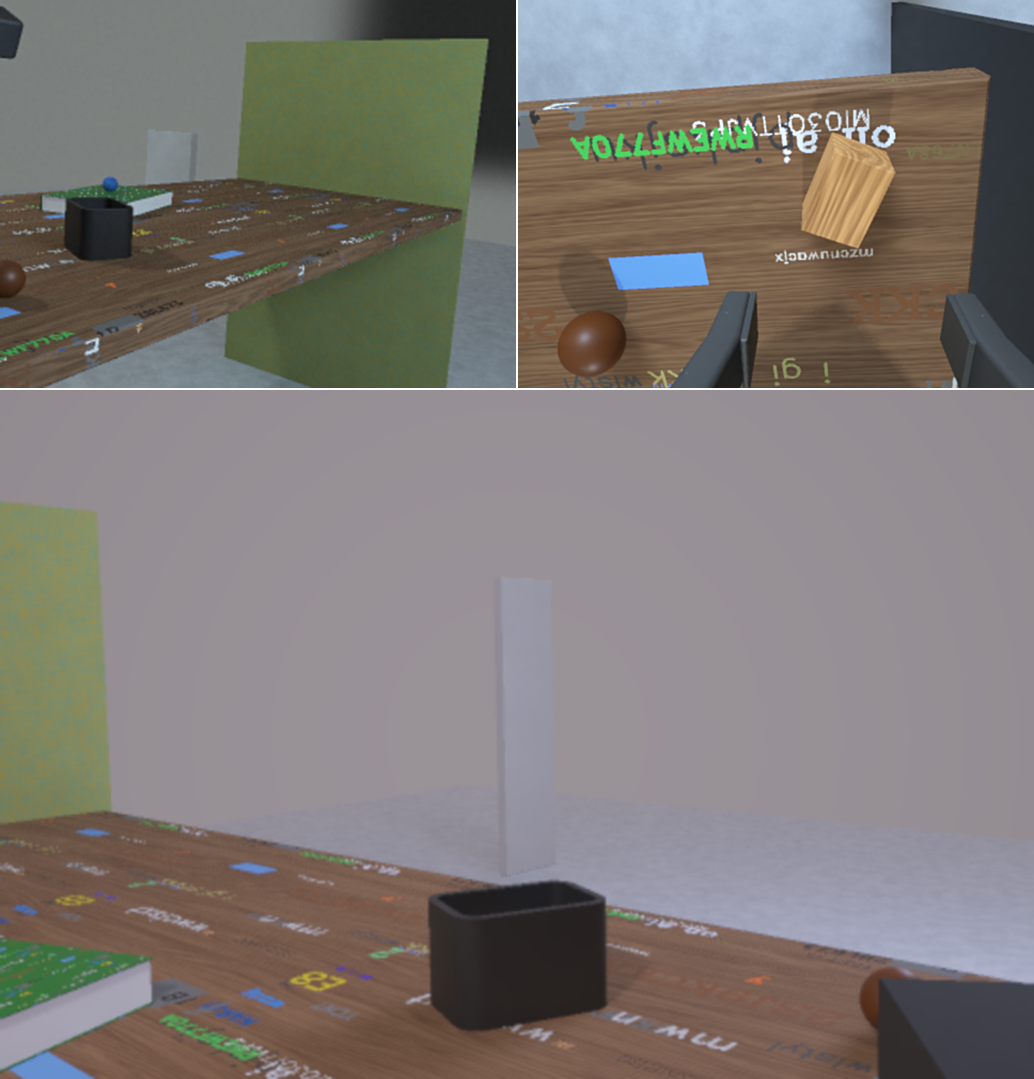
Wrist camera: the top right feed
Next, the distance between the ball at column 592, row 343 and the block at column 846, row 190. Report lengths in mm. Leave out the unit.
=> 181
Next, the distance between the surface at column 878, row 161 and the surface at column 547, row 301. Report lengths in mm. Leave out the unit.
=> 239
Next, the distance between the surface at column 551, row 387 and the surface at column 573, row 257. Report lengths in mm. Leave out the unit.
=> 124
Next, the distance between the surface at column 711, row 106 and the surface at column 810, row 115. Report lengths in mm. Leave out the unit.
=> 53
